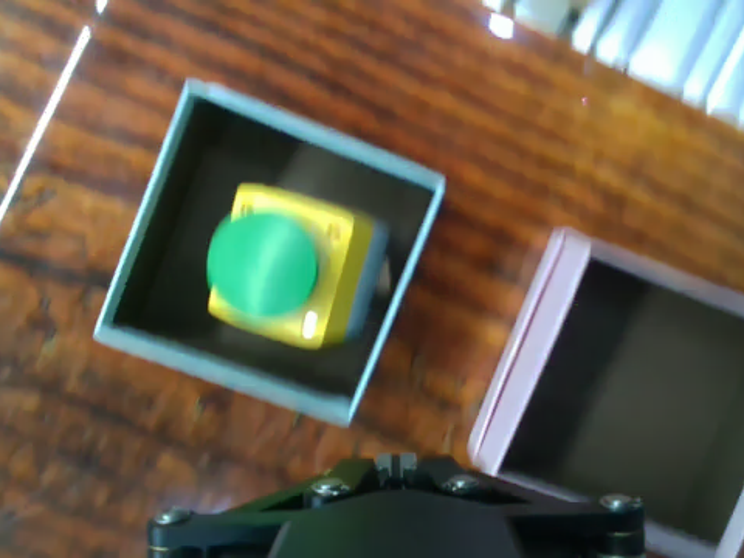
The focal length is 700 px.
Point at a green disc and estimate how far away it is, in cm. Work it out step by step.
Pixel: (261, 250)
Opposite edges: (208, 265), (316, 265)
Span in the image = 316 - 208 = 108 px
True span ≈ 5.4 cm
Distance from the camera = focal length · true span / span in the image = 700 · 5.4 / 108 = 35.0 cm
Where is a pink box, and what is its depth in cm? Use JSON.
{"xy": [657, 374], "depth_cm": 44.3}
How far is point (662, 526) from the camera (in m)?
0.444
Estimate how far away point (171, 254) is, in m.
0.432
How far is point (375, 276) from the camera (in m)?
0.430
